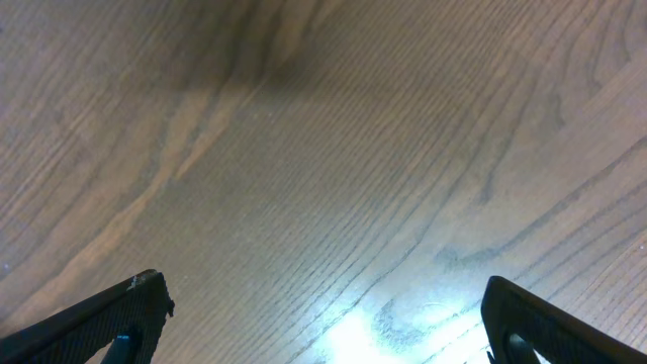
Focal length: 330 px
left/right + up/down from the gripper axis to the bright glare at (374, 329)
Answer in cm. Right by 4.1 cm, down by 13.7 cm.
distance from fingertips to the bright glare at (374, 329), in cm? 18.0 cm.
